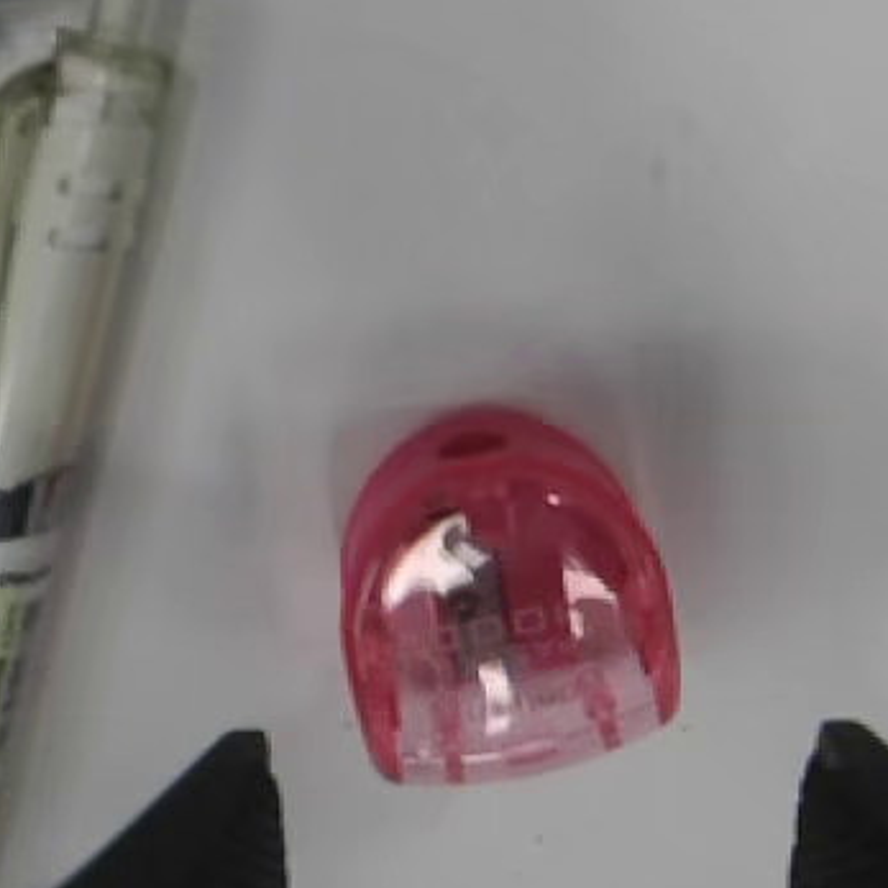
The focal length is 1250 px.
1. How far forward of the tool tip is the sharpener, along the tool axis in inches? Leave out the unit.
0.7
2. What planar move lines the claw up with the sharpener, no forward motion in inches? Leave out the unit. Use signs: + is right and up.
(-0.1, 0.3)
